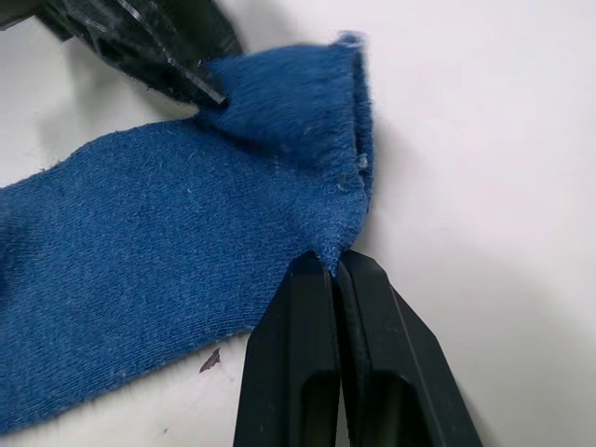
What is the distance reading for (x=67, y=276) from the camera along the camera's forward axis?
0.338ft

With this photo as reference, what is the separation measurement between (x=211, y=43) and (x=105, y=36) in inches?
1.16

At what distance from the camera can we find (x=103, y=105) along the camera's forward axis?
0.466 feet

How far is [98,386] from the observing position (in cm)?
9.2

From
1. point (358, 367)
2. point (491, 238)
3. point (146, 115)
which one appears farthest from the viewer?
point (146, 115)

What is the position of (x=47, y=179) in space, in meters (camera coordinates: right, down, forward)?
(-0.082, -0.015, 0.118)

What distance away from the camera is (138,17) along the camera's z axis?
0.320 feet

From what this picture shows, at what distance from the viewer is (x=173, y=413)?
0.09 metres

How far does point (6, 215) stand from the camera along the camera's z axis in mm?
112

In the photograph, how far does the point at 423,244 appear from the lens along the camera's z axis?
101 millimetres

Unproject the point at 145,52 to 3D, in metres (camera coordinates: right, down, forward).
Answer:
(-0.043, -0.048, 0.101)

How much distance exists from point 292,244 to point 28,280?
78mm

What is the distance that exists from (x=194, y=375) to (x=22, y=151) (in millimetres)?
112

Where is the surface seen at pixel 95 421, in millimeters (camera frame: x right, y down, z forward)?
(-52, 50, 92)

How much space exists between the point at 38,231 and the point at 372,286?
10.2 centimetres

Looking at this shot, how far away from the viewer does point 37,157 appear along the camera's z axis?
0.13 m

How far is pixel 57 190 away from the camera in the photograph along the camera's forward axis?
0.379 ft

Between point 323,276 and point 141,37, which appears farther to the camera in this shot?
point 141,37

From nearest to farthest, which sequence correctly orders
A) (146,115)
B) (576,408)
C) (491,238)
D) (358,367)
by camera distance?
(358,367), (576,408), (491,238), (146,115)

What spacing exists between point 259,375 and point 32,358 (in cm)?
7.3

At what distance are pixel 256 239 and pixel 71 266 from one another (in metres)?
0.06

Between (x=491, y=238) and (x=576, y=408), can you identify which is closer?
(x=576, y=408)
